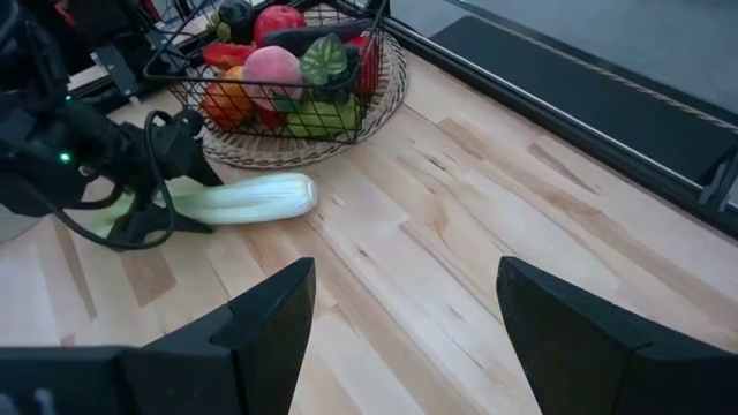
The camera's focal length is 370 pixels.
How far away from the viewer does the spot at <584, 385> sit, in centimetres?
6.8
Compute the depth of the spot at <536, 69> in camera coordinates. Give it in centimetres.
194.0
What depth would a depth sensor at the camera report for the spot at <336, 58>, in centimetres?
41.0
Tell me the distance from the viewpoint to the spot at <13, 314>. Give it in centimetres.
44.2
